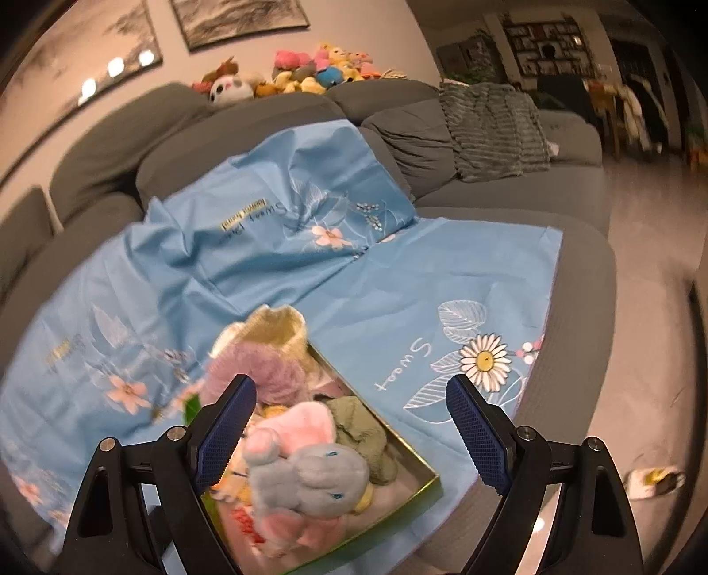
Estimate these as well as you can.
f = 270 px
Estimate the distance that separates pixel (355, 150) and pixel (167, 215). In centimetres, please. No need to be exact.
43 centimetres.
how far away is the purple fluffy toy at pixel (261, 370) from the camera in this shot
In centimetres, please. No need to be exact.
27 centimetres.
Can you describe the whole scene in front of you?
You are looking at a living room with a large grey sofa partly covered by a blue cloth. An open box of soft toys sits on the cloth between your gripper's fingers, and more plush toys are piled along the top of the sofa. Framed pictures hang on the wall behind, and the room continues into the background on the right.
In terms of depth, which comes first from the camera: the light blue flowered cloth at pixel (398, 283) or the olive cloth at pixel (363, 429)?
The olive cloth.
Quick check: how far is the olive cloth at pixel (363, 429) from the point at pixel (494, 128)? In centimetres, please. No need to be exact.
112 centimetres.
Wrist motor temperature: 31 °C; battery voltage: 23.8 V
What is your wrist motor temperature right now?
31 °C
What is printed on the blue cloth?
It has flowers, leaf outlines and some lettering printed on it.
